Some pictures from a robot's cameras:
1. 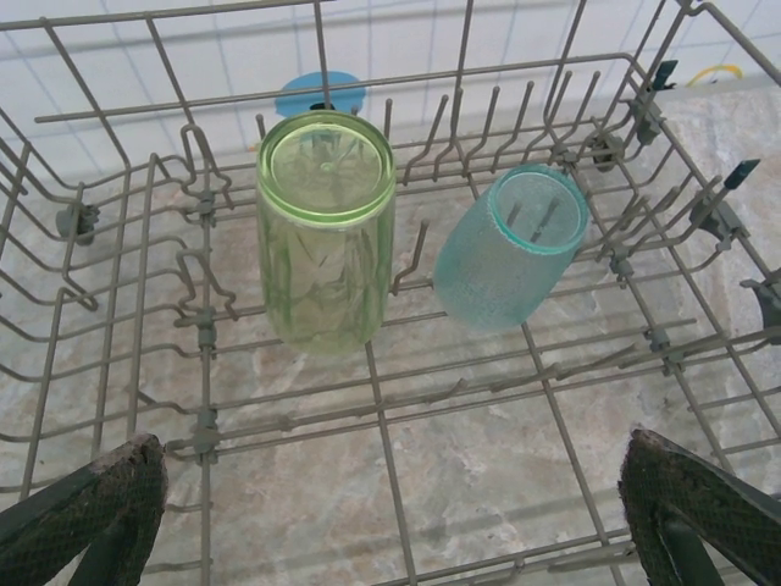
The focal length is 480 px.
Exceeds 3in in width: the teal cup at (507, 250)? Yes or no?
No
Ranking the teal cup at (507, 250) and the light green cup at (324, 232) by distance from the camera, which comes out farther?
It would be the teal cup.
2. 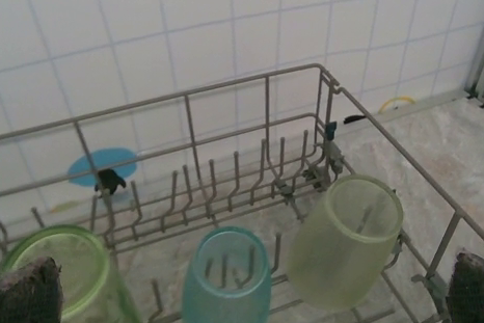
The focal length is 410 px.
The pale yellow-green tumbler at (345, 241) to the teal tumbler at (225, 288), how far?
Best guess: 3.6in.
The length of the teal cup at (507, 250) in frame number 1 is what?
I make the teal cup at (507, 250) in frame number 1 about 4.4in.
